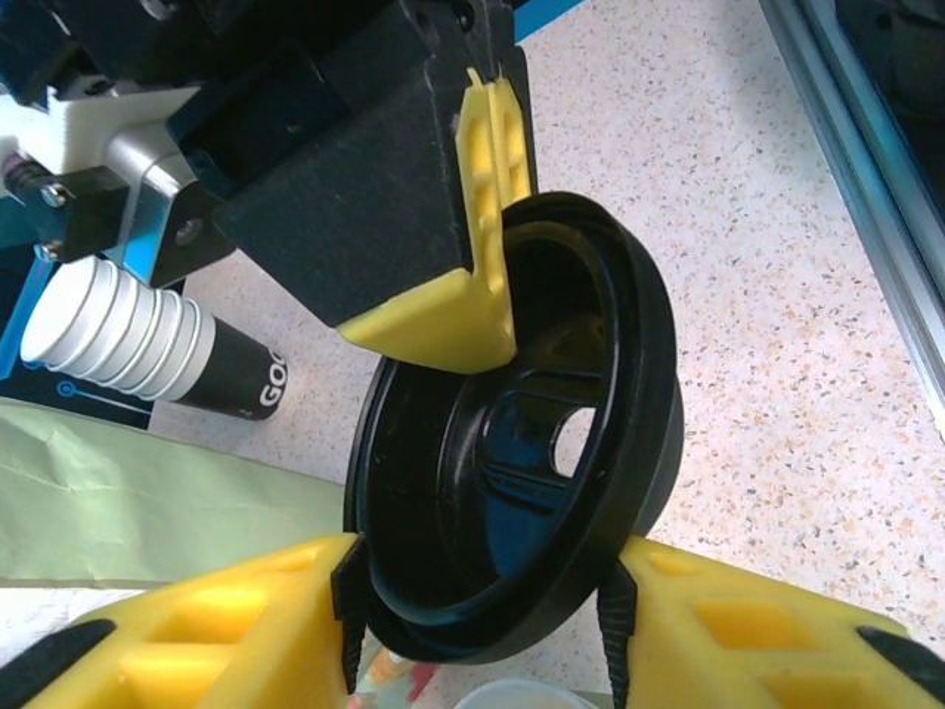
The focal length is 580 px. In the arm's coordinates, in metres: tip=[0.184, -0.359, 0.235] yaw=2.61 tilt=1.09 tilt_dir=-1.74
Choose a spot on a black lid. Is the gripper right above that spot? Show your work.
Black lid: pixel (490, 545)
Going straight down, the gripper lands at: (480, 564)
Offset right in the picture: about -0.016 m
Offset up in the picture: about 0.009 m
Picture right, in the arm's axes = (cos(yaw), sin(yaw)) = (cos(2.61), sin(2.61)) = (-0.862, 0.507)
Picture up, in the arm's axes = (-sin(yaw), cos(yaw)) = (-0.507, -0.862)
Move = offset right * picture right + offset up * picture up = -0.016 * (-0.862, 0.507) + 0.009 * (-0.507, -0.862) = (0.009, -0.016) m
Goal = tip + move = (0.184, -0.359) + (0.009, -0.016) = (0.193, -0.375) m
Length of the move = sqrt(0.009^2 + (-0.016)^2) = 0.018 m
Lined up (within 0.02 m)? 0.018 < 0.02, so yes
